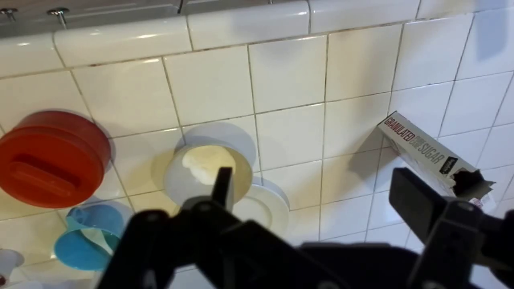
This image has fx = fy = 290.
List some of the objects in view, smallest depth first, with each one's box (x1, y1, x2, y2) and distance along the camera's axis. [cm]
1. red lidded container: [0, 111, 111, 208], 35.9 cm
2. white bowl: [164, 144, 253, 206], 44.6 cm
3. blue measuring cup: [54, 204, 124, 271], 46.2 cm
4. white plate: [233, 184, 290, 236], 53.4 cm

